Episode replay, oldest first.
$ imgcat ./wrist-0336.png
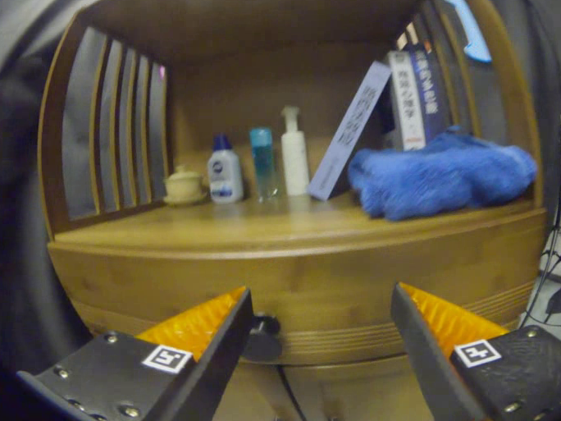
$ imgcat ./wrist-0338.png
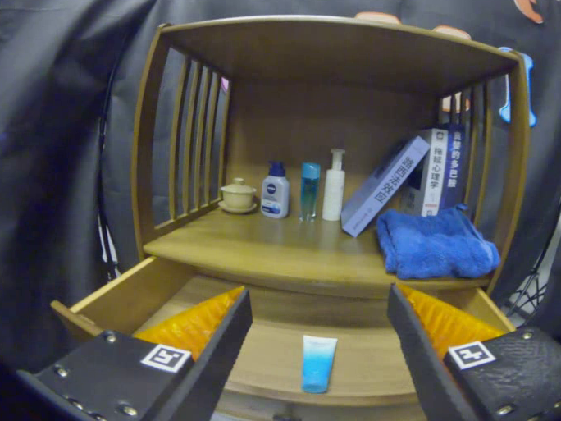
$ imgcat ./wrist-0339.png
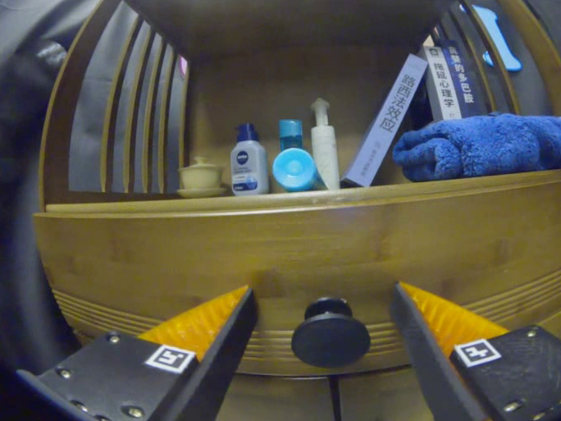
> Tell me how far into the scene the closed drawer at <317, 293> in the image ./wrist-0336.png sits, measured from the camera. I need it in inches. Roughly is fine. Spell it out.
eight inches
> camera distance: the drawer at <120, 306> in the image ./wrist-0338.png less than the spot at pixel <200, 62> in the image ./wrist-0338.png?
yes
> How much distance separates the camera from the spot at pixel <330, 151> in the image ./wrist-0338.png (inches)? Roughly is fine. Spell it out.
twenty-five inches
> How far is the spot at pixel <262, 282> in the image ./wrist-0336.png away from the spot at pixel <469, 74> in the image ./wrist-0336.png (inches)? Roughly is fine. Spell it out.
fifteen inches
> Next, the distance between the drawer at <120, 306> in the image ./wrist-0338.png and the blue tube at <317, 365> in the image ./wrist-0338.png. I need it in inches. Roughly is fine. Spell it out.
eleven inches
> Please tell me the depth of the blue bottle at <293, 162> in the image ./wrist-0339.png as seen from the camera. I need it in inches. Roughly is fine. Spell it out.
seven inches
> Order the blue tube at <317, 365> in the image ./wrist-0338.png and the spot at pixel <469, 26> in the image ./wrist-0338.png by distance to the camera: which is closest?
the blue tube at <317, 365> in the image ./wrist-0338.png
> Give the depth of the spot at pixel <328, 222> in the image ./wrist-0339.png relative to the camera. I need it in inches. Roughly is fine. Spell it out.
six inches
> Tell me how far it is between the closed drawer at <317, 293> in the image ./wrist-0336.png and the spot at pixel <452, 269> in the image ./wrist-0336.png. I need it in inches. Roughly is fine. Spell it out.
four inches
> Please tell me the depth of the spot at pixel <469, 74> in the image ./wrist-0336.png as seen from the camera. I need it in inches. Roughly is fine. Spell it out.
nine inches
